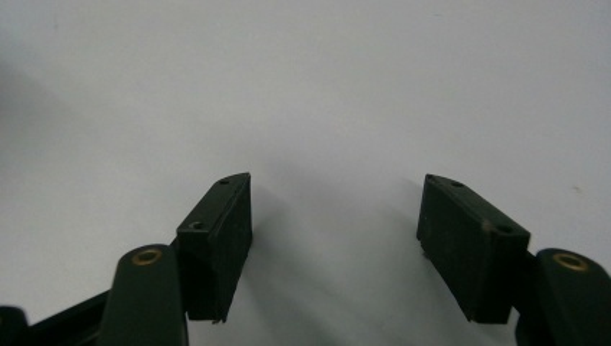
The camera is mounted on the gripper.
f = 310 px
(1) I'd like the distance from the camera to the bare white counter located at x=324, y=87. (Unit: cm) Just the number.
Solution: 14.3
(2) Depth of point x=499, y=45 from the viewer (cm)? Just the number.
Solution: 15.8
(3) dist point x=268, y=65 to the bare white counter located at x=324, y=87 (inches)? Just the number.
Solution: 1.2
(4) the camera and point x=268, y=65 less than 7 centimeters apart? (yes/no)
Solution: no
